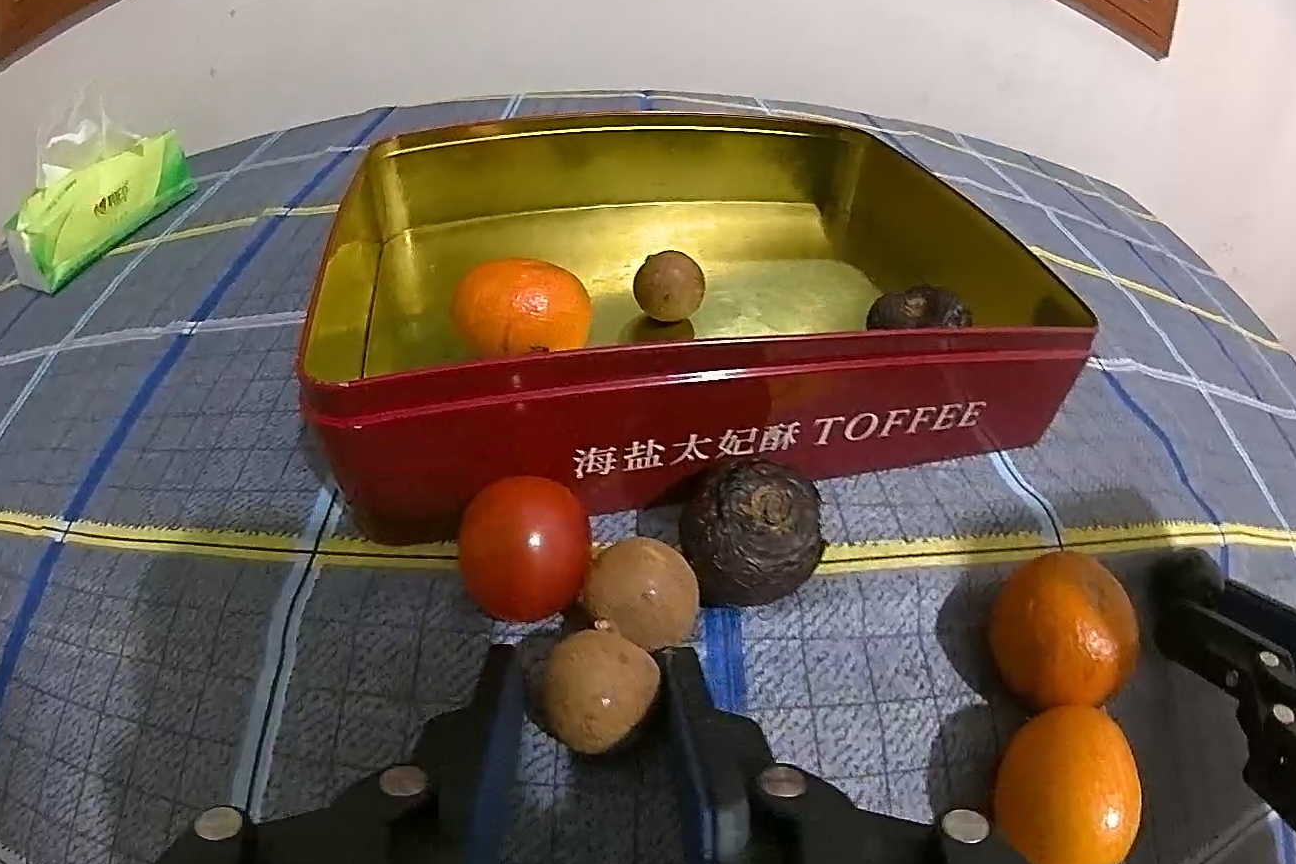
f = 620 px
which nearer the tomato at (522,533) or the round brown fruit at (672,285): tomato
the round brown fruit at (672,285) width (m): 0.024
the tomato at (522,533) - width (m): 0.027
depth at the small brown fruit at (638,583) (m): 0.121
